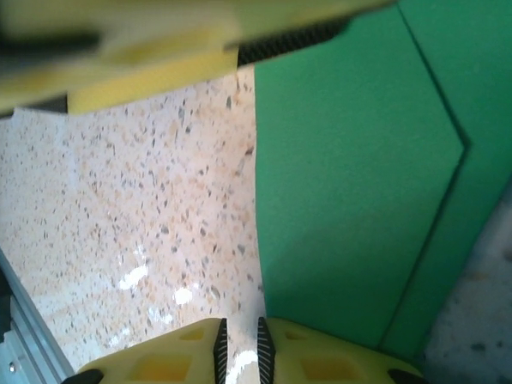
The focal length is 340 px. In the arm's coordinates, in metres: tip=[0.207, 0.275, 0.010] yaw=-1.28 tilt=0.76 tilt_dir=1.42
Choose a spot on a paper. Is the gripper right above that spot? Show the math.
Paper: at (349, 172)
Going straight down, the gripper lands at: (258, 325)
Gap right in the image ≈ 0.026 m
Gap up in the image ≈ 0.045 m
Image right, in the arm's axes = (cos(yaw), sin(yaw)) = (cos(-1.28), sin(-1.28)) = (0.287, -0.958)
Image up, in the arm's axes = (-sin(yaw), cos(yaw)) = (0.958, 0.287)
Move = gap right × image right + gap up × image up = 0.026 × (0.287, -0.958) + 0.045 × (0.958, 0.287) = (0.051, -0.012) m
Target = tip + move = (0.207, 0.275) + (0.051, -0.012) = (0.258, 0.263) m
Length of the move = √(0.051² + (-0.012)²) = 0.052 m
Lined up (within 0.02 m)? 0.052 ≥ 0.02, so no
